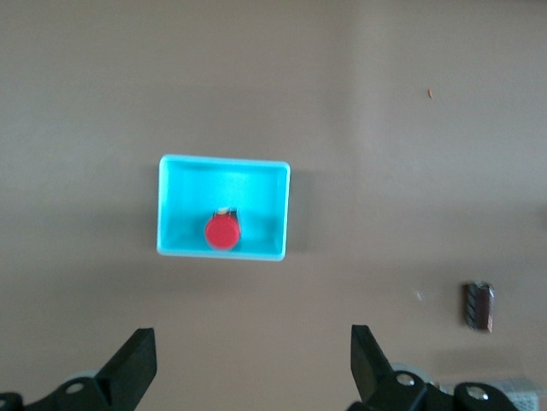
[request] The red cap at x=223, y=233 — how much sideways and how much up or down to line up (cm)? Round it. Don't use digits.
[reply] five centimetres left, two centimetres up
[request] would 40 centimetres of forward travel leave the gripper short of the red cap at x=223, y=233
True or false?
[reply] false
